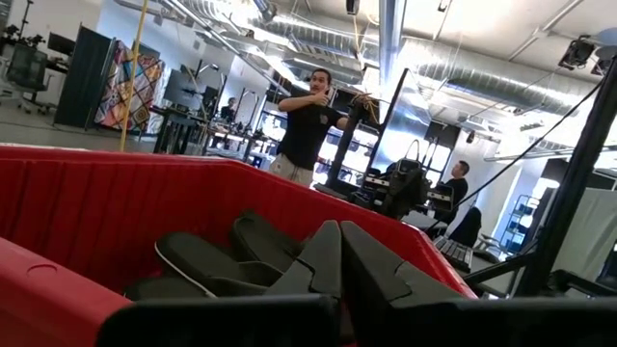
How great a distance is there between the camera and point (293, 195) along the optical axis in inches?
25.67

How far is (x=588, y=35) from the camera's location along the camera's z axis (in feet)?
10.069

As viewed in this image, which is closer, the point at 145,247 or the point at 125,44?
the point at 145,247

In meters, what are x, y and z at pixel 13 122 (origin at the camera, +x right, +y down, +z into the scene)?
(-4.006, -0.724, 4.153)

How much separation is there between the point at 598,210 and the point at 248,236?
398.6 centimetres

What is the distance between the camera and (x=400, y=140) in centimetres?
132.0

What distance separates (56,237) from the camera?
11.96 inches

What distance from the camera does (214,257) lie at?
401 millimetres

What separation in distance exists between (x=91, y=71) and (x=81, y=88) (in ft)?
1.026

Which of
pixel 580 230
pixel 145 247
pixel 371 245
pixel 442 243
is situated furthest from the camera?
pixel 580 230

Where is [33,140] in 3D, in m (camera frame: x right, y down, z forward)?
(-3.349, -0.440, 3.720)

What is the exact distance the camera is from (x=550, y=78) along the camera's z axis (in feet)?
12.280

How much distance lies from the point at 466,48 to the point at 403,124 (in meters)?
3.480

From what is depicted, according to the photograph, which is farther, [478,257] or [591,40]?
[591,40]

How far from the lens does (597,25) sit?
292.3 cm

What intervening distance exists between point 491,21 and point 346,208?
3800mm

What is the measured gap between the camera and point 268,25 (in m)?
4.655

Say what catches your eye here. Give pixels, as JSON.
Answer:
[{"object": "table", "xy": [175, 118]}]
